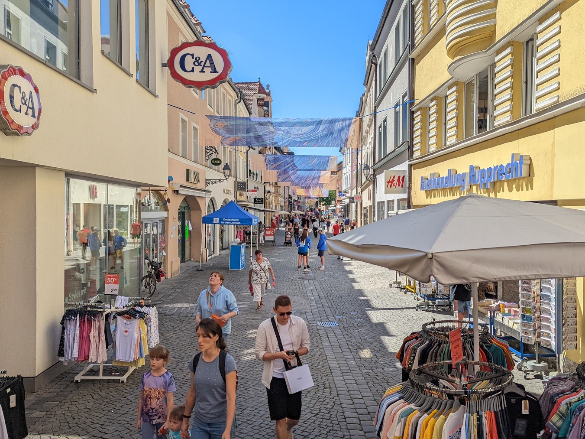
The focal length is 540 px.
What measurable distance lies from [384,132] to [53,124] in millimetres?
20235

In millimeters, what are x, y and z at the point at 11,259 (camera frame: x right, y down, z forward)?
(-3750, 538, 7333)

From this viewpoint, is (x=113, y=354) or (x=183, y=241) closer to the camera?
(x=113, y=354)

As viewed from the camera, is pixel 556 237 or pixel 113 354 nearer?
pixel 556 237

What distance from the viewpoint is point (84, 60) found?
8596mm

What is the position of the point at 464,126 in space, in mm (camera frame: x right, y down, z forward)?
(4264, -2291, 13147)

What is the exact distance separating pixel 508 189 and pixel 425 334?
551 centimetres

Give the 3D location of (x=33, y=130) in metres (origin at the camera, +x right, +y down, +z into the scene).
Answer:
(-3.19, -1.10, 6.78)

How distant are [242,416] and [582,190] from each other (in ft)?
18.1

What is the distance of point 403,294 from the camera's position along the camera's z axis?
15990mm

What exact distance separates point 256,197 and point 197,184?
17793 millimetres

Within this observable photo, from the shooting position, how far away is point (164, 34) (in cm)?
1292

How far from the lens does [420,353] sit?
209 inches

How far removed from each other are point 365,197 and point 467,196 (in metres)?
29.8

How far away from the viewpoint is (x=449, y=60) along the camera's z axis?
522 inches

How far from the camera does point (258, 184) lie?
45868 mm

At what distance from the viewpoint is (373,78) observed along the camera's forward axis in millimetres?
30622

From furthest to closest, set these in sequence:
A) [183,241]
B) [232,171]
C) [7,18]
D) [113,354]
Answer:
[232,171]
[183,241]
[113,354]
[7,18]

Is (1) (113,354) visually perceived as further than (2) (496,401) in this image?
Yes

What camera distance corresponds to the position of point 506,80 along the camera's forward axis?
1018cm

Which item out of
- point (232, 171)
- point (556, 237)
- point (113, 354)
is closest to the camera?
point (556, 237)

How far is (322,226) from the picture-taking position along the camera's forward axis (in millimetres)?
65656

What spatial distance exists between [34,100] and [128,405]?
3.96 meters
